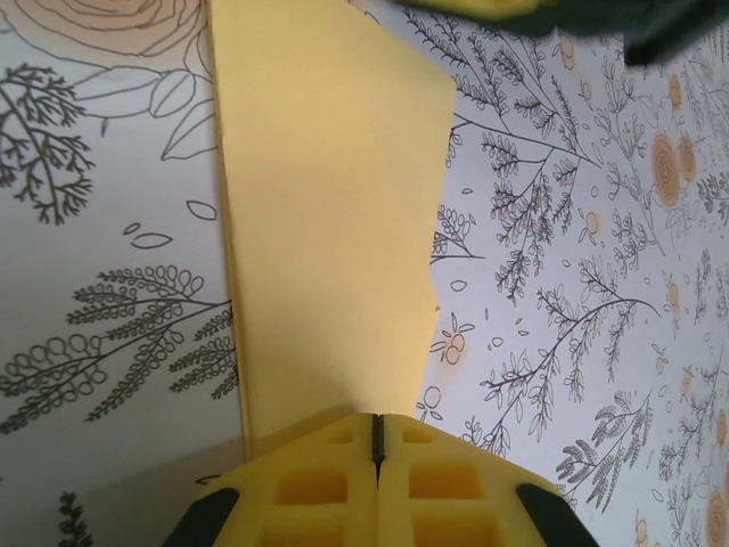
How far across, left or right, is the yellow paper at (335, 114) from the jaws? Answer in a sentence.
The side offset from the fingertips to the yellow paper at (335, 114) works out to 1 centimeter left.
In the gripper's camera frame: up or down to point at the yellow paper at (335, 114)? Answer in a sentence.
Judging by the wrist camera, the tool tip reaches alignment with the yellow paper at (335, 114) by moving up.
